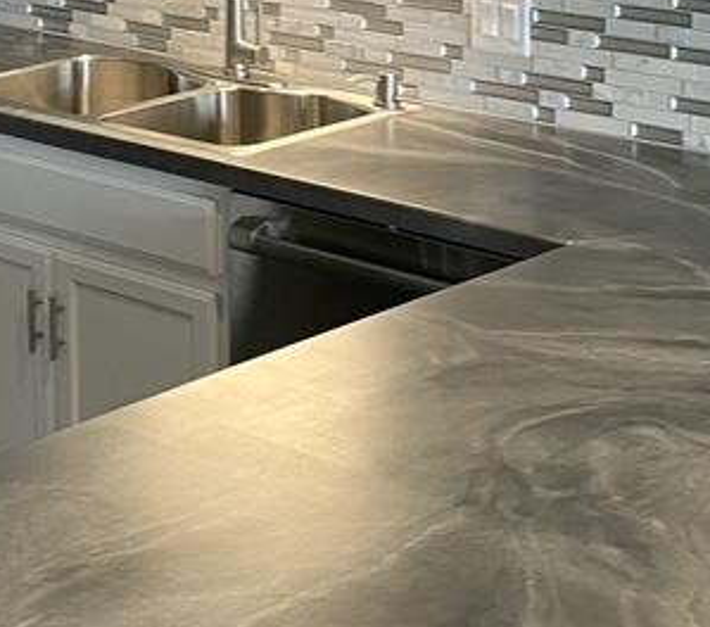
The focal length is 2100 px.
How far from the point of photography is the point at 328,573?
191 centimetres

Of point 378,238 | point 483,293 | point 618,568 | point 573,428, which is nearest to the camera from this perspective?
point 618,568

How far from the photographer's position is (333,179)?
336 centimetres

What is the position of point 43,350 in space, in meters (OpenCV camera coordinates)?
(-0.58, 0.07, 3.94)

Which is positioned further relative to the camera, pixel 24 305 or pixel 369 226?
pixel 24 305

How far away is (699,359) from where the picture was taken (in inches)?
99.5

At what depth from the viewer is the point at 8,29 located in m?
4.64

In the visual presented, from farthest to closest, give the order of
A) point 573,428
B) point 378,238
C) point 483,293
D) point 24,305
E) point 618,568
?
point 24,305
point 378,238
point 483,293
point 573,428
point 618,568

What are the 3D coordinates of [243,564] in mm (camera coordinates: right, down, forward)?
(-102, 228, 1935)

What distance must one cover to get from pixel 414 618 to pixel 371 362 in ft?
2.32

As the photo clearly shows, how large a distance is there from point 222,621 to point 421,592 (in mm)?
183

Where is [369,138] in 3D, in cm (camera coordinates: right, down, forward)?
(2, -30, 364)

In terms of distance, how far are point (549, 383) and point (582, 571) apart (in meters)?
0.52

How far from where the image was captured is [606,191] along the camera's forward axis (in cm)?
331

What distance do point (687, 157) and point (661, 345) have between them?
3.28 ft

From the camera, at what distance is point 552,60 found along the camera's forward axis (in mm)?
3683

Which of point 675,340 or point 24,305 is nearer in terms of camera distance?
point 675,340

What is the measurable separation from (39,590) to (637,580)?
1.76 ft

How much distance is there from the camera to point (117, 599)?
6.12 ft

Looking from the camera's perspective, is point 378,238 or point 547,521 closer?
point 547,521

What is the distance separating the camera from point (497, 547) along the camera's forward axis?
6.50 feet

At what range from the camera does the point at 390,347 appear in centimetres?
255

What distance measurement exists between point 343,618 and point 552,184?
164 cm
